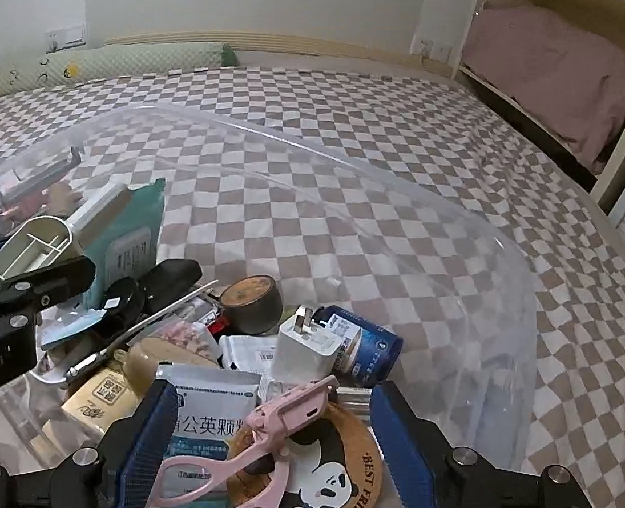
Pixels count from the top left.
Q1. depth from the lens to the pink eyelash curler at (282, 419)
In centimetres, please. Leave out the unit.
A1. 16.6

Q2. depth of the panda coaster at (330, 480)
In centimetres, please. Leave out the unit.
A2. 17.8

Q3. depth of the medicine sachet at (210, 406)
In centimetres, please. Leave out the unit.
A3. 19.7

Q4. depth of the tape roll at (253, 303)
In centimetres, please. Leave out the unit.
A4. 30.4

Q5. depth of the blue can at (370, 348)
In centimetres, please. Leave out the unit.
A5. 26.2

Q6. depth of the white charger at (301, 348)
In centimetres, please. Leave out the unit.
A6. 24.7

